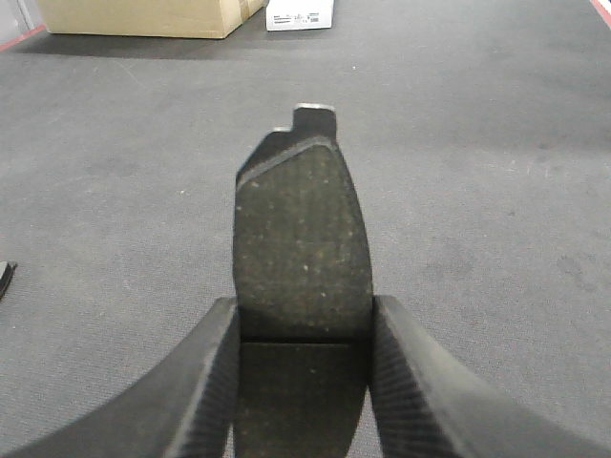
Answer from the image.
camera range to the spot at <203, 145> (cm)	66.2
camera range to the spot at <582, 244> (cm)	45.7
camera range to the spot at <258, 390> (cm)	12.2
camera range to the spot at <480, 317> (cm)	39.9
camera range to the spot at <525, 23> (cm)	95.1
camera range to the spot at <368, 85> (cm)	77.9
